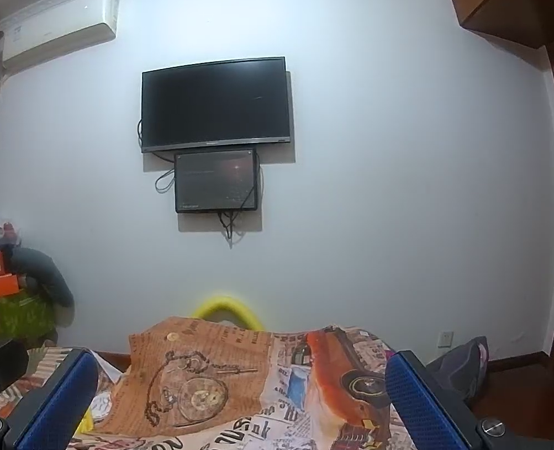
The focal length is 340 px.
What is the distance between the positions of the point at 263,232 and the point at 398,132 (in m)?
0.855

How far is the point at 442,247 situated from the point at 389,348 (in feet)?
2.974

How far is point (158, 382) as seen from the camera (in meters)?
0.745

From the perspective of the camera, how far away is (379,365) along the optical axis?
2.773 feet

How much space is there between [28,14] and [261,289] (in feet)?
8.011

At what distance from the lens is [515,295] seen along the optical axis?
164.2cm

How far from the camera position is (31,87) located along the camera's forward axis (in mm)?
1627

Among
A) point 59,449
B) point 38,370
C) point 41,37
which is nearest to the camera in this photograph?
point 59,449

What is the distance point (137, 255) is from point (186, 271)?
279mm

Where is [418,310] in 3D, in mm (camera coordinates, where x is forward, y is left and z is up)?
(1657, -758, -432)

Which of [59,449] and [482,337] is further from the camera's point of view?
[482,337]

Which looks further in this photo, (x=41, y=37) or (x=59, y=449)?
(x=41, y=37)

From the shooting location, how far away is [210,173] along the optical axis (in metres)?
1.561

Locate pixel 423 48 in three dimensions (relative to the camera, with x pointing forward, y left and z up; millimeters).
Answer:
(1583, -830, 982)

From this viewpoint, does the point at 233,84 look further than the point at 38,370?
Yes

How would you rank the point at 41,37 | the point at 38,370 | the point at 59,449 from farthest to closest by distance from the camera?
the point at 41,37 → the point at 38,370 → the point at 59,449

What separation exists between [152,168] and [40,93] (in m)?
0.978

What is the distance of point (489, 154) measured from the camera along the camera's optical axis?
5.261 feet

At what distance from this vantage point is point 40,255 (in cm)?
147.9

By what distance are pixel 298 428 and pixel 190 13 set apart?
194.7cm

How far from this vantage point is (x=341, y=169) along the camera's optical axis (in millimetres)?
1625

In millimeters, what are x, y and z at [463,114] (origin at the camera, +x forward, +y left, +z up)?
(1598, -1029, 621)

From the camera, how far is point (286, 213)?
164.0cm
